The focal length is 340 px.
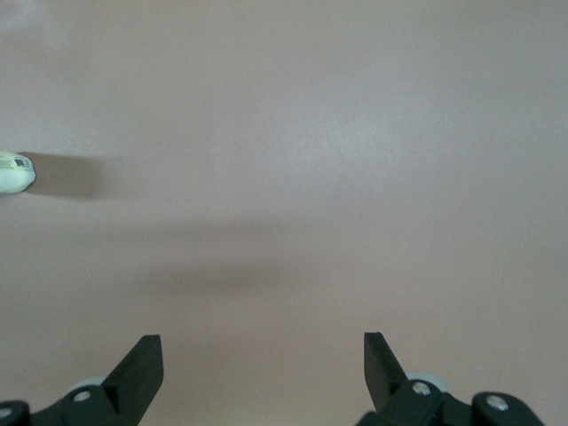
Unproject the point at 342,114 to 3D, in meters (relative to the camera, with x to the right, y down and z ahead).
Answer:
(0.099, -0.177, 0.605)

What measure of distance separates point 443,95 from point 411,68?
7.3 centimetres

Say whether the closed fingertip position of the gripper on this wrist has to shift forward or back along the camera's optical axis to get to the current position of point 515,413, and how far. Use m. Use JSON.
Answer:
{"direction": "back", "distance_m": 0.072}

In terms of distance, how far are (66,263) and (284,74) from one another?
0.536 metres

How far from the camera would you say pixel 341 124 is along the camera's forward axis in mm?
607

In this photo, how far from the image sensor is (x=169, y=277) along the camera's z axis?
64.7 centimetres

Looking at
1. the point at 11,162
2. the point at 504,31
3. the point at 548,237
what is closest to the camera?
the point at 11,162

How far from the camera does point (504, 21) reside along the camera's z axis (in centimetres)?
58.0

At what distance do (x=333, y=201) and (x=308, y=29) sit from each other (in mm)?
301

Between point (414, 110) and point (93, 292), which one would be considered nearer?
point (414, 110)

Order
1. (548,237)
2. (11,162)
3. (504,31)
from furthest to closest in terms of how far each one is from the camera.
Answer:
(548,237) > (504,31) > (11,162)

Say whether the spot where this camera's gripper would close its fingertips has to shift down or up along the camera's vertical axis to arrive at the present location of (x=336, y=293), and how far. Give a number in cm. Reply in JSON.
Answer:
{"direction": "down", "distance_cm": 8.8}

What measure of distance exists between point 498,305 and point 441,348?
0.133 m

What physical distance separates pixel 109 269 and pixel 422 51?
691 mm

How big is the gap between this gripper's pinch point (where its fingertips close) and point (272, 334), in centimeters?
52.2

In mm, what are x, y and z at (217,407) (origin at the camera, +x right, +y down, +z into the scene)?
(-135, 385, 678)

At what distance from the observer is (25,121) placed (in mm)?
615

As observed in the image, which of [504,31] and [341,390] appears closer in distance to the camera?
[504,31]

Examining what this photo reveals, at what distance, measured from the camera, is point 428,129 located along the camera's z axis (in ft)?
1.985

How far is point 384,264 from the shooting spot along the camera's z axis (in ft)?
2.088

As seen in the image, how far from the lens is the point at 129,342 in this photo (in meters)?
0.664

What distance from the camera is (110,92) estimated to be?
0.607 meters

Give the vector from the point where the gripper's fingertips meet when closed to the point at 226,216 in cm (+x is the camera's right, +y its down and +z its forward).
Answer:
(-9.8, -5.5, 46.7)

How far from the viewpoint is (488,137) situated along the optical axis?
0.605 metres

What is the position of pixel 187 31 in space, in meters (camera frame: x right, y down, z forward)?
(-0.171, -0.318, 0.592)

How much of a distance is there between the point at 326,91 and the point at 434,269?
379 millimetres

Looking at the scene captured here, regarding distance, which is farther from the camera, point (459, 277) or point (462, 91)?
point (459, 277)
